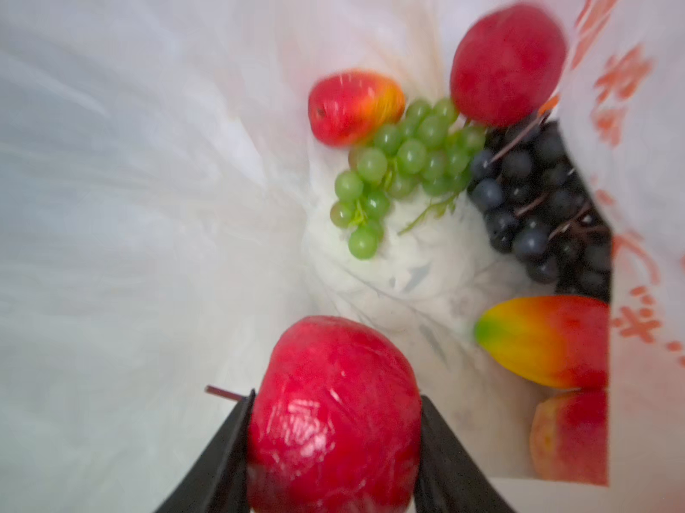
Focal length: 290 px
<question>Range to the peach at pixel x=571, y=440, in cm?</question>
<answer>13.6 cm</answer>
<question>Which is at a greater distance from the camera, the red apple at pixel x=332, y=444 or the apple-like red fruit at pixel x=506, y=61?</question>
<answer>The apple-like red fruit</answer>
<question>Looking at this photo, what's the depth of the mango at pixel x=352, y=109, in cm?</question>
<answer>17.6 cm</answer>
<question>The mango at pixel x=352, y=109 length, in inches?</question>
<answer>2.6 in</answer>
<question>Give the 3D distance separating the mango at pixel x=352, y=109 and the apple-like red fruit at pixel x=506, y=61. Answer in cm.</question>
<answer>8.3 cm</answer>
